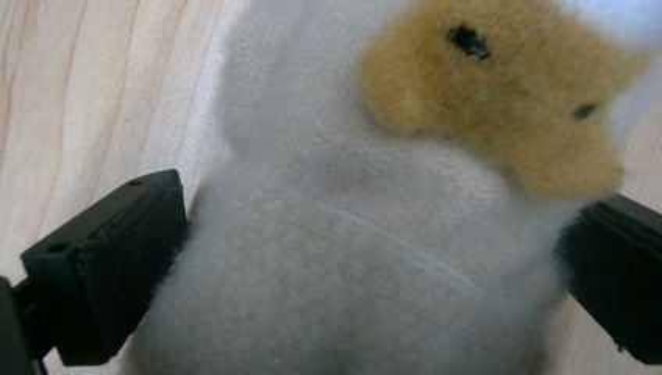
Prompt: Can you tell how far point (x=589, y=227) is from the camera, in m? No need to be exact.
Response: About 0.07 m from the camera.

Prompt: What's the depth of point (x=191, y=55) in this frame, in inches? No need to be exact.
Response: 4 in or so.

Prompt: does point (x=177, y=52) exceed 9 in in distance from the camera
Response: no

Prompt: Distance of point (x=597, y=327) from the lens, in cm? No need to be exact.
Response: The camera is 9 cm from point (x=597, y=327).

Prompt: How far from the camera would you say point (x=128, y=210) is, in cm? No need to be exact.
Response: Around 6 cm.

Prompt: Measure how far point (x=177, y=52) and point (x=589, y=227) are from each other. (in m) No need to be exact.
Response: 0.11 m or so.

